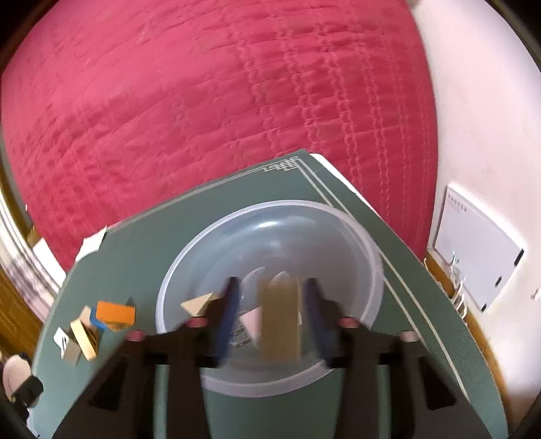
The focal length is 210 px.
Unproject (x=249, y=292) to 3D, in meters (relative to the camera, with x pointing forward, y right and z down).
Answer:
(0.214, -0.025, 0.068)

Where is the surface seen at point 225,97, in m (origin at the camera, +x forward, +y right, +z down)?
(0.412, -0.110, -0.311)

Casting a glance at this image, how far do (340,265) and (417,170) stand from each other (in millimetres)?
597

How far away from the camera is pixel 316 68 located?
38.5 centimetres

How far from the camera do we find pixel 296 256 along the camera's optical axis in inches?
9.30

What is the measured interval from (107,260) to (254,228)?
38.2 cm

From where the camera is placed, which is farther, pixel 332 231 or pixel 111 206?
pixel 111 206

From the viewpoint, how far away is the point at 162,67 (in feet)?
1.101

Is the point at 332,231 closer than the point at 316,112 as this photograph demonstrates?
Yes

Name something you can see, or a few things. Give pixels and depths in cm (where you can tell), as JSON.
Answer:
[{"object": "clear plastic bowl", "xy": [368, 242]}, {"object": "tan block", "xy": [281, 320], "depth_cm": 13.2}]

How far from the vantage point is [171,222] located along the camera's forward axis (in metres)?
0.402

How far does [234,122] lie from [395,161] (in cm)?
48.0

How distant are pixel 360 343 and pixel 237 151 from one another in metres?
0.505

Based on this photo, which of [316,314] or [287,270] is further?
[287,270]

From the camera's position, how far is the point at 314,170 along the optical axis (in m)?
0.391

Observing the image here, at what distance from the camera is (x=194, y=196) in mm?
472

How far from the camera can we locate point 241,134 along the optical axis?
0.471m

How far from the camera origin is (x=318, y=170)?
1.276 ft
